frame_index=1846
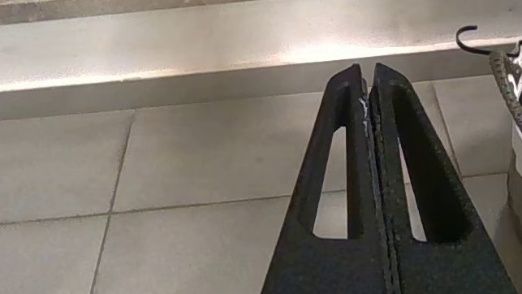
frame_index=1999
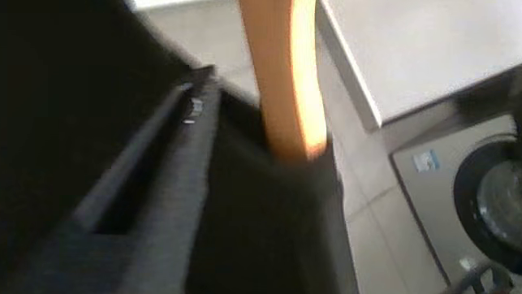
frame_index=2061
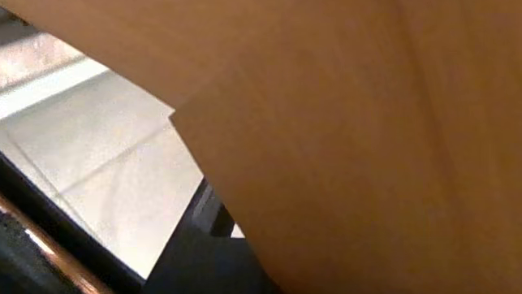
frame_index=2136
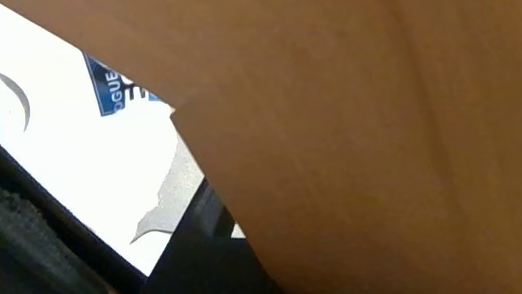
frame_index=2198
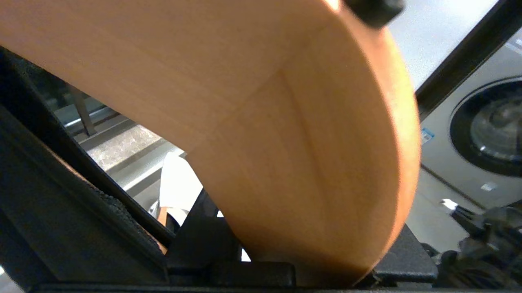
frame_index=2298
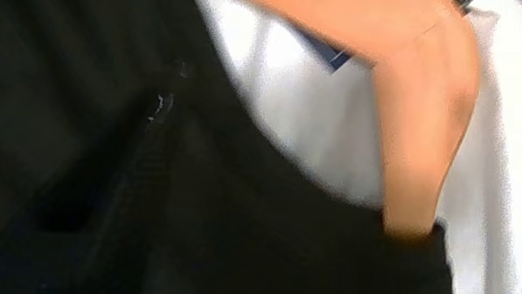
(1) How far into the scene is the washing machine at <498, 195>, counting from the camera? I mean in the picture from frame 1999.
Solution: I'd estimate 1564 mm.
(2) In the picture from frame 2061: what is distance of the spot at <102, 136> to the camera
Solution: The spot at <102, 136> sits about 1650 mm away.
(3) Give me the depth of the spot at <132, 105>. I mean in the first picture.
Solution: 1036 mm, roughly.
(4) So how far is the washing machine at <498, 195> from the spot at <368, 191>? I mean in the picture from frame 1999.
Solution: They're about 449 mm apart.
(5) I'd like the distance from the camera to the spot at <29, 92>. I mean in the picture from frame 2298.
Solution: Its depth is about 286 mm.
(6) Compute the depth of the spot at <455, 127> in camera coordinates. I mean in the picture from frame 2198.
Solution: The camera is 1145 mm from the spot at <455, 127>.
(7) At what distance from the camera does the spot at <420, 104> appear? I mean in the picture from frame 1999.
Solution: Approximately 1661 mm.
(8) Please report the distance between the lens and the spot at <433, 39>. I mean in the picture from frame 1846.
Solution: Somewhere near 931 mm.
